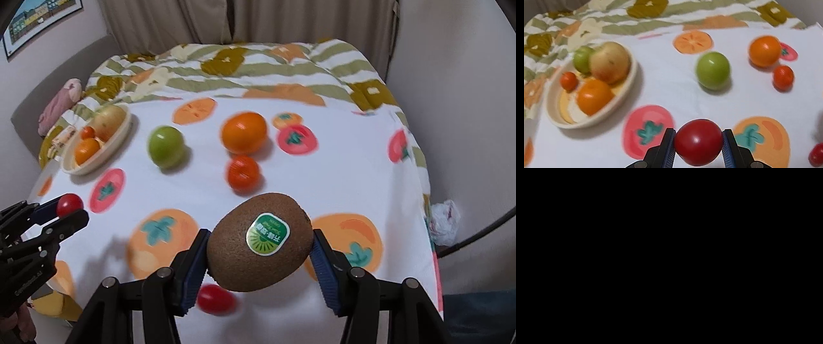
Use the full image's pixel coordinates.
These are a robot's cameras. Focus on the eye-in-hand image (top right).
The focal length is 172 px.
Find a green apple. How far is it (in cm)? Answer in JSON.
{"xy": [713, 69], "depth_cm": 23.3}
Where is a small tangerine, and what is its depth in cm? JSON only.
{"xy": [783, 77], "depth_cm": 24.3}
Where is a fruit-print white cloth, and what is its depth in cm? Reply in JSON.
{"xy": [673, 86], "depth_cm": 27.1}
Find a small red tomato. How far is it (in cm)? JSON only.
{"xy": [819, 154], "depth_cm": 16.5}
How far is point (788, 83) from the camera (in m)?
0.242
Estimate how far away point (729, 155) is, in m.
0.091
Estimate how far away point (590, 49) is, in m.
0.275
